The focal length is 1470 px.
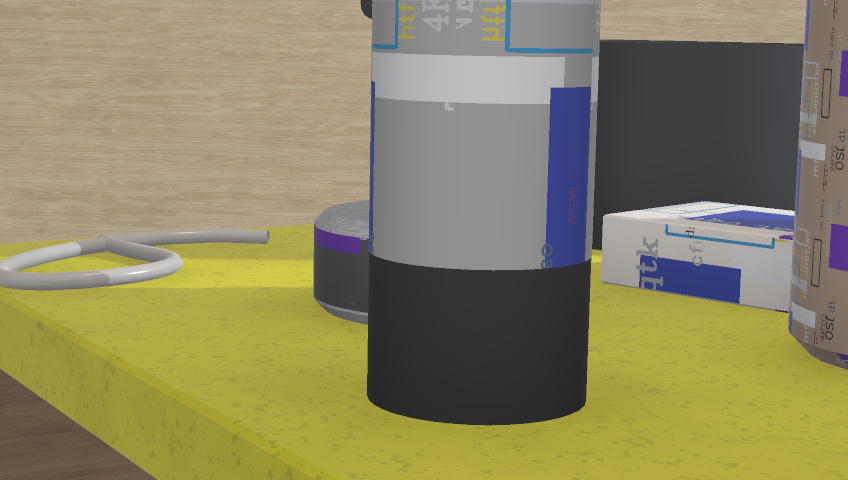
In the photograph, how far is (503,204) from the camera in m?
0.366

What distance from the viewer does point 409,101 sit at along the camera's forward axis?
369 mm

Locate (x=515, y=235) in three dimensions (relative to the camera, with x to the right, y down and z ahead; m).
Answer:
(0.023, -0.001, 0.367)

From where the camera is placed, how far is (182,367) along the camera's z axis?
0.430m

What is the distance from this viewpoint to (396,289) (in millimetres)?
378

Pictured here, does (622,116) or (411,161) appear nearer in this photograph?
(411,161)

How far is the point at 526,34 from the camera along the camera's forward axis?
1.183ft

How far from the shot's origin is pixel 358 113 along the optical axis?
12.337ft

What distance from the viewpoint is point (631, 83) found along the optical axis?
0.655 meters

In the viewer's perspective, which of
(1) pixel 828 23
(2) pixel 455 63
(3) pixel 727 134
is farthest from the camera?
(3) pixel 727 134

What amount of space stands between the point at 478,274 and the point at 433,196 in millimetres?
23

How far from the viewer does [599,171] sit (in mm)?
669

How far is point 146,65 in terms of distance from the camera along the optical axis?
3751 millimetres

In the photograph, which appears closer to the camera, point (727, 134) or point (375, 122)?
point (375, 122)

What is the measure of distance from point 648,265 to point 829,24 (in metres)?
0.157

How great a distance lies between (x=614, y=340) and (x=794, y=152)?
0.222m

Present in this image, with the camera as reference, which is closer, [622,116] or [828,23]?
[828,23]

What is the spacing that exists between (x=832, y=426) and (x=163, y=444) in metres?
0.181

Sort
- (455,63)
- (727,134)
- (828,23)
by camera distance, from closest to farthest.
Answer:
(455,63) < (828,23) < (727,134)

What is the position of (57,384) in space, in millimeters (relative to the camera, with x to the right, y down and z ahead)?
(-122, 48, 487)

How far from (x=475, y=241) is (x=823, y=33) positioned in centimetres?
14.3

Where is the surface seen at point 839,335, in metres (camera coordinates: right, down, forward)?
(0.124, 0.028, 0.438)

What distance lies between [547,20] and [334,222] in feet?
0.524
